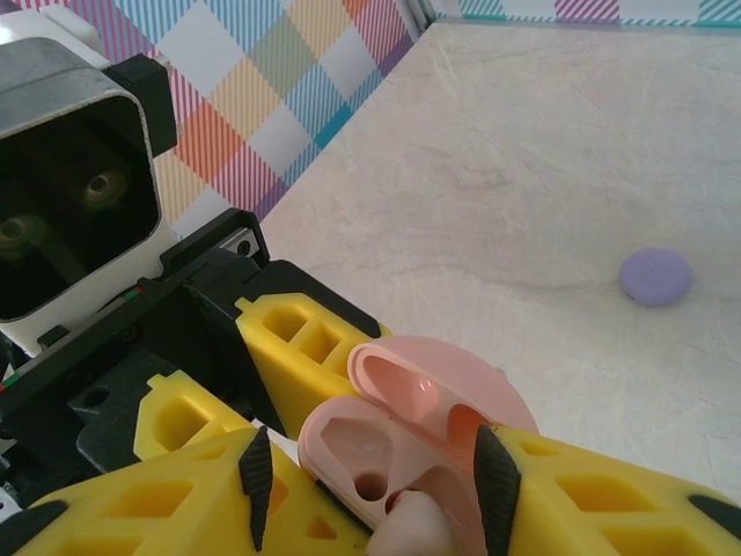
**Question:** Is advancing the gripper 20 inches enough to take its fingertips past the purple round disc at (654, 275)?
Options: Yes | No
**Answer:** Yes

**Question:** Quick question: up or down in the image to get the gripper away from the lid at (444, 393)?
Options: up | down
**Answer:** down

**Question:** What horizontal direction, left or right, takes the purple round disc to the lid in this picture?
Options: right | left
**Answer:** left

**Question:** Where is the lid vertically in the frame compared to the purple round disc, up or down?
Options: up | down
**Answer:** down

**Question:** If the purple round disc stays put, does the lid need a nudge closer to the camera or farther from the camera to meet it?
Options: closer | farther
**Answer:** farther

